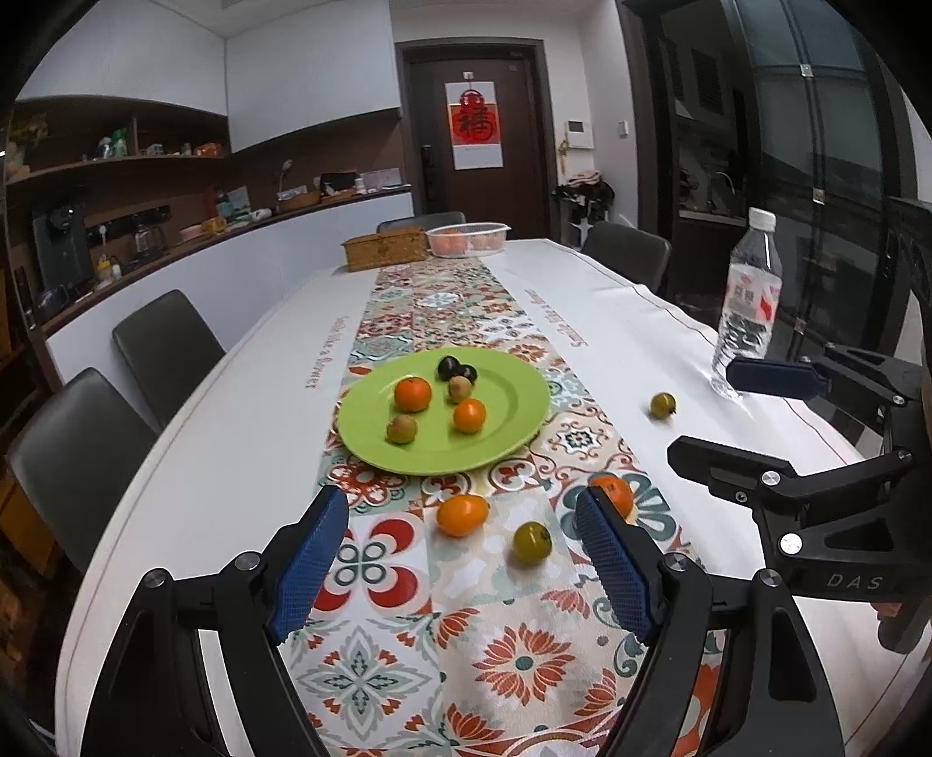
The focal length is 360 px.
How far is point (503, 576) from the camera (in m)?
0.216
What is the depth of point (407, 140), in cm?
176.7
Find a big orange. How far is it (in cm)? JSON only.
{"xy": [616, 487], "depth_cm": 22.7}
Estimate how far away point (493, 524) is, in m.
0.255
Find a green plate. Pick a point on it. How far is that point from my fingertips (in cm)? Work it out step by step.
Where the fingertips would meet: at (461, 488), depth ≈ 13.1 cm
Green plate: at (512, 390), depth ≈ 38.2 cm
Ahead = object depth − fingertip depth = 38.2 − 13.1 = 25.1 cm
Right of the fingertips ≈ 5.5 cm
Down from the fingertips ≈ -4.0 cm
Total distance = √(ahead² + right² + down²) = √(25.1² + 5.5² + (-4.0)²) = 26.0 cm
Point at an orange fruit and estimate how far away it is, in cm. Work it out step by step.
Position in the image: (461, 513)
Opposite edges: (439, 527), (486, 500)
Size in pixels = √((486 − 439)² + (527 − 500)²) = 54 px
Physical size ≈ 3.9 cm
Distance from the camera = focal length × physical size / size in pixels = 360 × 3.9 / 54 = 26.0 cm
